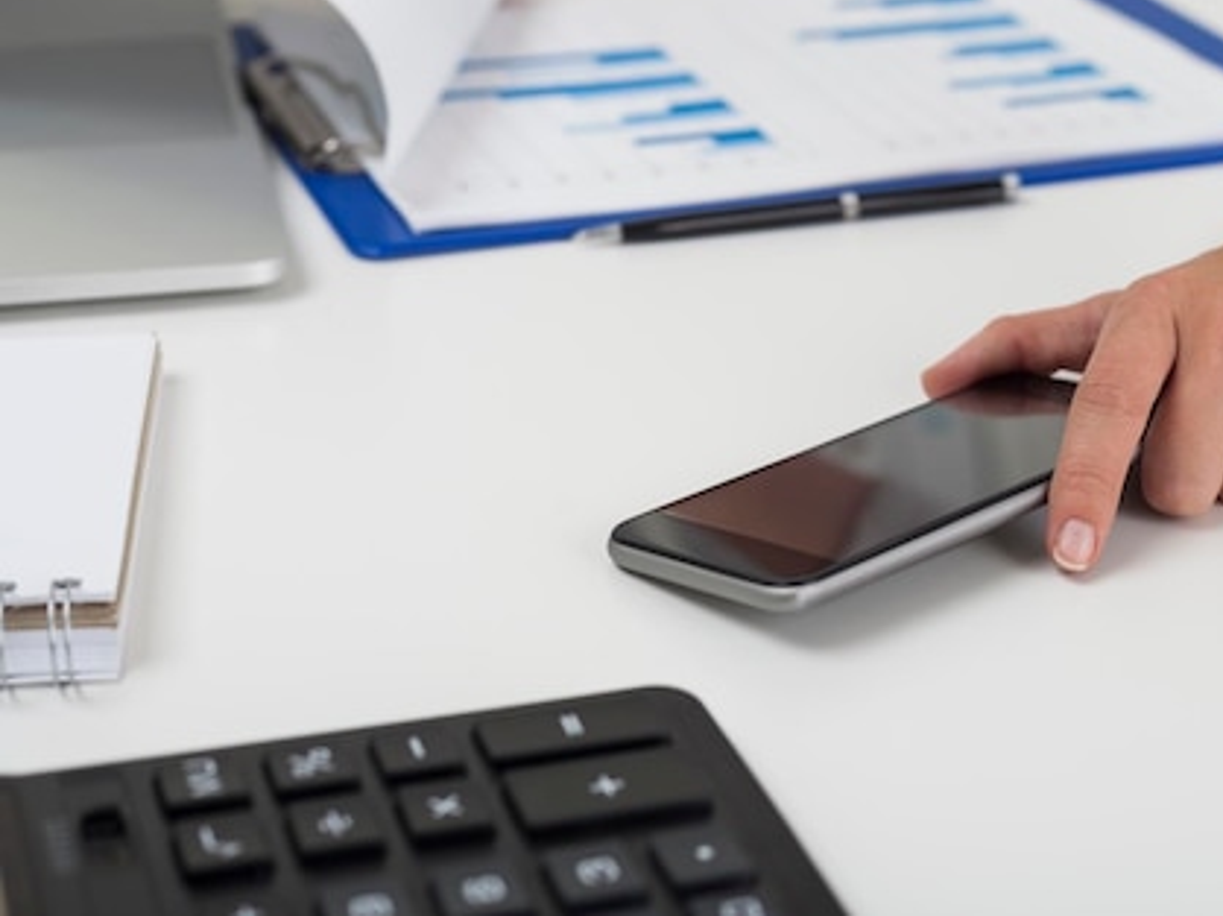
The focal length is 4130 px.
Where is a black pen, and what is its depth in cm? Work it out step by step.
Pixel: (808, 209)
Edge pixels: (574, 238), (1013, 185)
Size in pixels = √((1013 - 574)² + (238 - 185)²) = 442 px
Real size ≈ 12.0 cm
Distance from the camera = focal length · real size / size in pixels = 4130 · 12.0 / 442 = 112.1 cm
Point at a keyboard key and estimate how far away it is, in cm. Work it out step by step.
Pixel: (607, 788)
Edge pixels: (510, 800), (706, 782)
Size in pixels = √((706 - 510)² + (800 - 782)²) = 197 px
Real size ≈ 3.9 cm
Distance from the camera = focal length · real size / size in pixels = 4130 · 3.9 / 197 = 81.8 cm
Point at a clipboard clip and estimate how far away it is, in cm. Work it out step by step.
Pixel: (296, 106)
Edge pixels: (238, 27), (352, 174)
Size in pixels = √((352 - 238)² + (174 - 27)²) = 186 px
Real size ≈ 5.2 cm
Distance from the camera = focal length · real size / size in pixels = 4130 · 5.2 / 186 = 115.5 cm
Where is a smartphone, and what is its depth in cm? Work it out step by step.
Pixel: (861, 498)
Edge pixels: (627, 569), (1060, 428)
Size in pixels = √((1060 - 627)² + (569 - 428)²) = 455 px
Real size ≈ 10.2 cm
Distance from the camera = focal length · real size / size in pixels = 4130 · 10.2 / 455 = 92.6 cm
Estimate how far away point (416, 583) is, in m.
0.91
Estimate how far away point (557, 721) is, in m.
0.83
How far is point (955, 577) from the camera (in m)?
0.93
